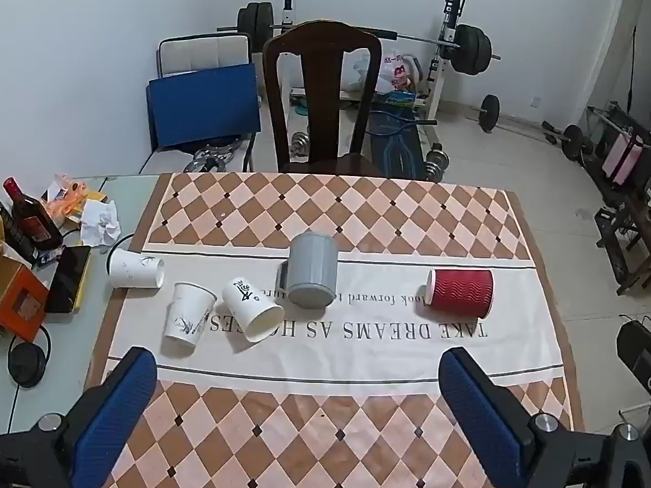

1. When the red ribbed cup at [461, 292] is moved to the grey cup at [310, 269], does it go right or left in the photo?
left
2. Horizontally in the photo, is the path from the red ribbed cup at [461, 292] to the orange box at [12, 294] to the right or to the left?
left
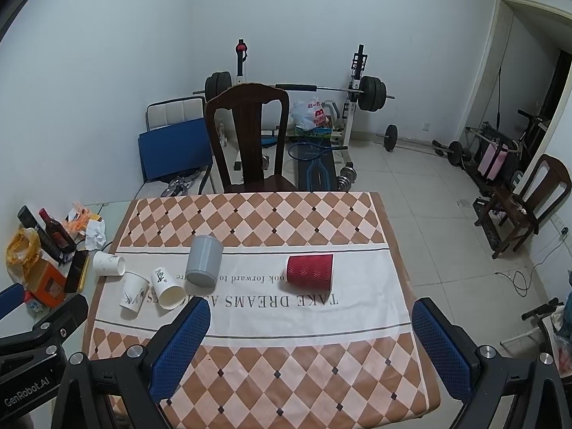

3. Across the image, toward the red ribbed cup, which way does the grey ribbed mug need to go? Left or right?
right
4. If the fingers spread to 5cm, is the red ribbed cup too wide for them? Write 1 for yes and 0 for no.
1
